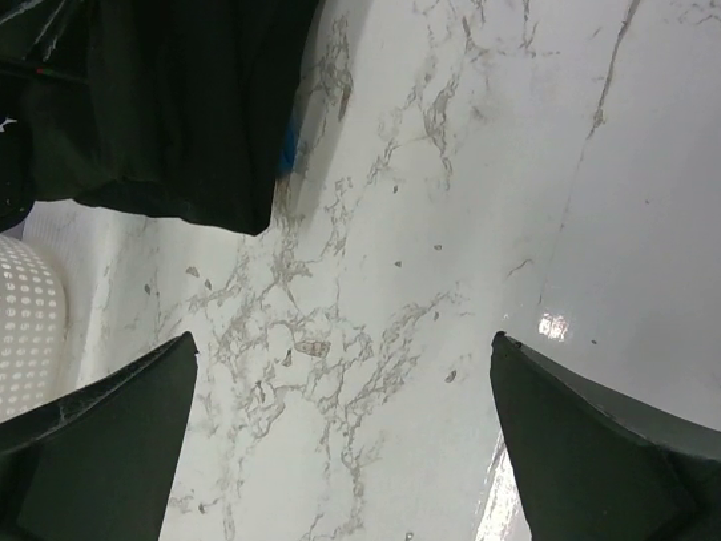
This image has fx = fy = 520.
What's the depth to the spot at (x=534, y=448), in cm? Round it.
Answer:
12 cm
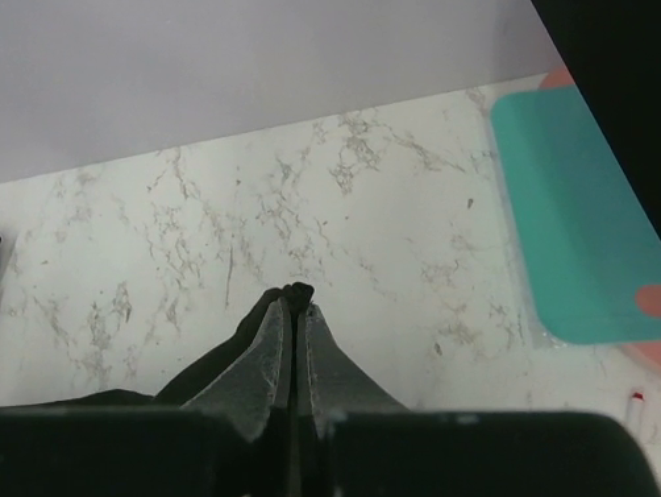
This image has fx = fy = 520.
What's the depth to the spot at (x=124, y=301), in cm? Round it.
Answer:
65 cm
